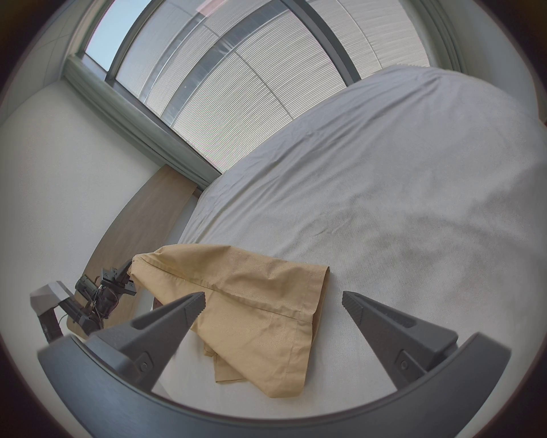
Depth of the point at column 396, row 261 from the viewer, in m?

About 0.153 m.

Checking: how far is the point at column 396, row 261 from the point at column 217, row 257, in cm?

About 29.9 cm.

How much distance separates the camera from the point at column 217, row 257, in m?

About 0.281 m.

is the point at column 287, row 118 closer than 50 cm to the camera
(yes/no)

No.

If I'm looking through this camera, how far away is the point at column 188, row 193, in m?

About 1.266 m.

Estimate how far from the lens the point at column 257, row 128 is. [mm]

About 1111 mm.

